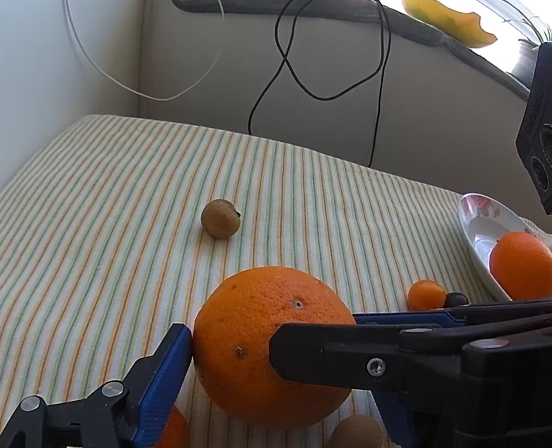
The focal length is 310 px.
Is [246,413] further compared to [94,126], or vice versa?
[94,126]

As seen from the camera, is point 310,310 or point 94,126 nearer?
point 310,310

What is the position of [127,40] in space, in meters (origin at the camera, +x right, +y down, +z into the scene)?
(-0.217, -0.277, 0.352)

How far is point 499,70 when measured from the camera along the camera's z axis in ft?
1.26

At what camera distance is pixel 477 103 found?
429 millimetres

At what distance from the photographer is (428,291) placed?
187 millimetres

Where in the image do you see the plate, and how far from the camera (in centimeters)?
(479, 237), 27.0 centimeters

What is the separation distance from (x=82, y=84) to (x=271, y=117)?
298 millimetres

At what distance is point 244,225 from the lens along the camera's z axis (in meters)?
0.22

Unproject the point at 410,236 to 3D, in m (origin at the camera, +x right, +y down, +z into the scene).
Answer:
(0.121, 0.009, 0.256)

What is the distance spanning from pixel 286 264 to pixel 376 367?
0.14 metres

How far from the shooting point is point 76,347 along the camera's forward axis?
0.12 meters

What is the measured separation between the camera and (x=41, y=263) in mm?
153

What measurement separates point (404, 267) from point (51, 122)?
1.215 ft

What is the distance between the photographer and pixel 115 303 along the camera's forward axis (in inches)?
5.90

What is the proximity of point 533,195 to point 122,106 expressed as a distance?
872mm

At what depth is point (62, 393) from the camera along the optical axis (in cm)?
10.5

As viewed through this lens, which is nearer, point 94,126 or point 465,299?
point 465,299
